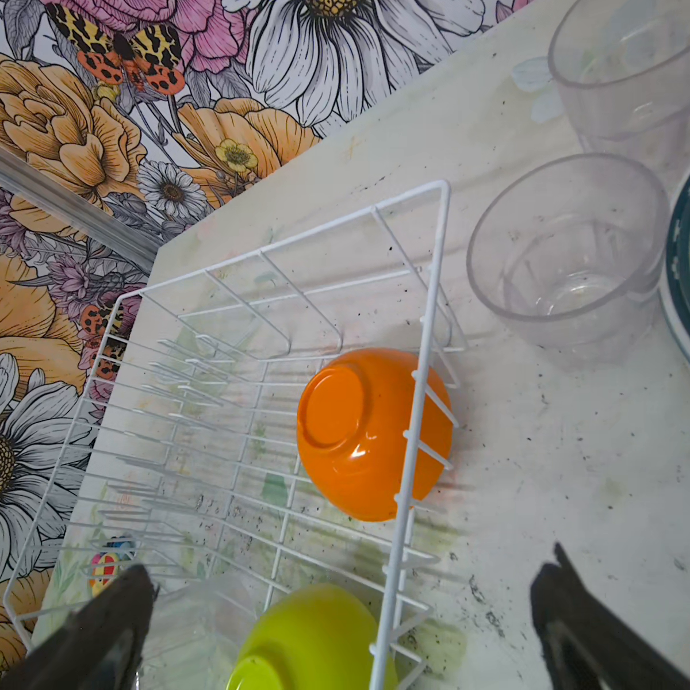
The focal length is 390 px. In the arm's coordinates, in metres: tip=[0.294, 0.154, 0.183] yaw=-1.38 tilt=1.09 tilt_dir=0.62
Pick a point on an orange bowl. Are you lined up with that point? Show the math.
Orange bowl: at (368, 433)
Spot straight below the gripper: (532, 579)
Error right in the image ≈ -0.055 m
Error up in the image ≈ 0.072 m
Image right, in the arm's axes = (cos(yaw), sin(yaw)) = (cos(-1.38), sin(-1.38)) = (0.190, -0.982)
Image up, in the arm's axes = (-sin(yaw), cos(yaw)) = (0.982, 0.190)
Move = error right * image right + error up * image up = -0.055 * (0.190, -0.982) + 0.072 * (0.982, 0.190) = (0.060, 0.068) m
Goal = tip + move = (0.294, 0.154) + (0.060, 0.068) = (0.354, 0.222) m
Distance to move = sqrt(0.060^2 + 0.068^2) = 0.091 m
Lined up (within 0.02 m)? 0.091 >= 0.02, so no
